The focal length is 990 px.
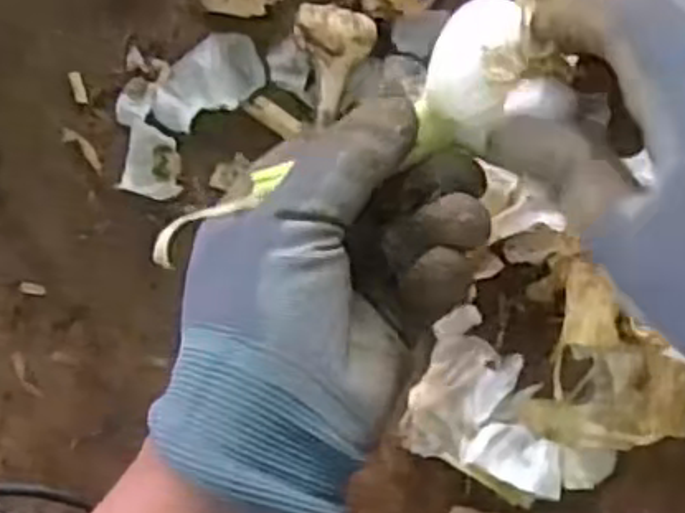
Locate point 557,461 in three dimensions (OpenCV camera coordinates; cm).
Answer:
(13.2, 12.5, 60.1)

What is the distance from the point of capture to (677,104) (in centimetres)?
24.9

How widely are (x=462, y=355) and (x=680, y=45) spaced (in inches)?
15.29

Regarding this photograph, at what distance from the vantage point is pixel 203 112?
2.132 ft

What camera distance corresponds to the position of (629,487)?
0.613 m

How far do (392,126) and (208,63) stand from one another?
0.345 metres

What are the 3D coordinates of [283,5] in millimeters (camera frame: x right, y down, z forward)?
(-37, -162, 635)

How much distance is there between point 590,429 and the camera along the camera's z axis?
1.983ft

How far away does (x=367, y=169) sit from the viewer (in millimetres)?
310

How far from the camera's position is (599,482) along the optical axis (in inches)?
24.23

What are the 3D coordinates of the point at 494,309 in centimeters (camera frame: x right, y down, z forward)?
(9.7, 3.3, 62.2)

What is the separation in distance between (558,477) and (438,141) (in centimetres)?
33.4

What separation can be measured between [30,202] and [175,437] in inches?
16.67

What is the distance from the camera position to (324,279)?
30.1 centimetres

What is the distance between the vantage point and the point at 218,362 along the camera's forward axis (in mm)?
294

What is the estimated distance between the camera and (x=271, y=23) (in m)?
0.637
